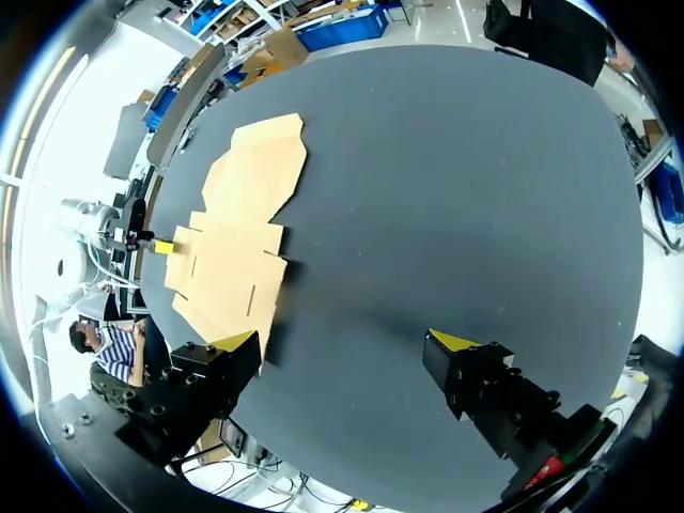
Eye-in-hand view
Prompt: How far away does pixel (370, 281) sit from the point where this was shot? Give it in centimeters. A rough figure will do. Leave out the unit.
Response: 22

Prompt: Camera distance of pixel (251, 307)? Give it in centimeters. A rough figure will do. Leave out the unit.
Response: 28

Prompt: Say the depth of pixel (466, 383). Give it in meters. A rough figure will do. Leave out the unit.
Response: 0.07

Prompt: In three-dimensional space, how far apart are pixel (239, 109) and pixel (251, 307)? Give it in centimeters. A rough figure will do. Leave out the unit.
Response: 46

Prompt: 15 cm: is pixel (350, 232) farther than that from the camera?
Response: Yes

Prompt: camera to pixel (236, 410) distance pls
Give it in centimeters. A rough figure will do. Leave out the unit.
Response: 27

